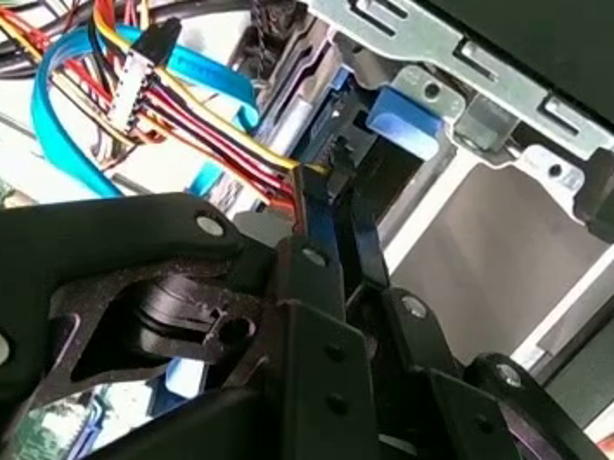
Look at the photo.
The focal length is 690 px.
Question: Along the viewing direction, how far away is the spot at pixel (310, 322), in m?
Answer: Approx. 0.097 metres

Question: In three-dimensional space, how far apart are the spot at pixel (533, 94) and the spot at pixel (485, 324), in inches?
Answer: Approx. 4.3 inches

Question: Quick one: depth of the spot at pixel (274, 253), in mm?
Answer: Approx. 121 millimetres

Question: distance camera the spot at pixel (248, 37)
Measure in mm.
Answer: Approx. 274 millimetres

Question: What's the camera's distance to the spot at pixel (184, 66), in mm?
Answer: Approx. 193 millimetres

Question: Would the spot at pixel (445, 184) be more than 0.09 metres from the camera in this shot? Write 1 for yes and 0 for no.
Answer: 1

